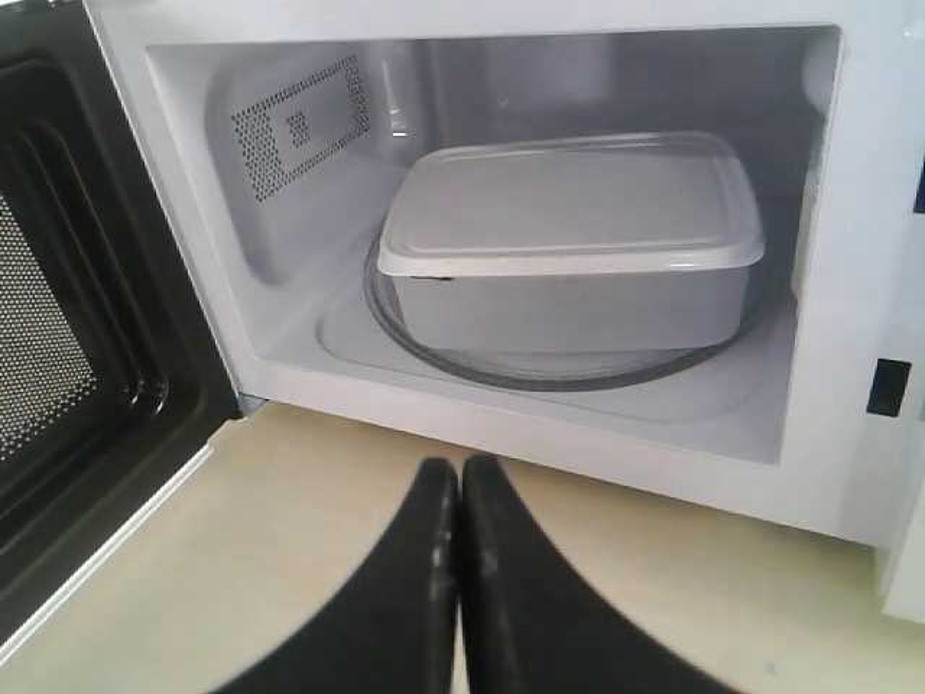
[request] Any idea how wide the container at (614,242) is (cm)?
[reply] 18.0 cm.
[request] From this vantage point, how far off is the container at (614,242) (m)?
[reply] 0.333 m.
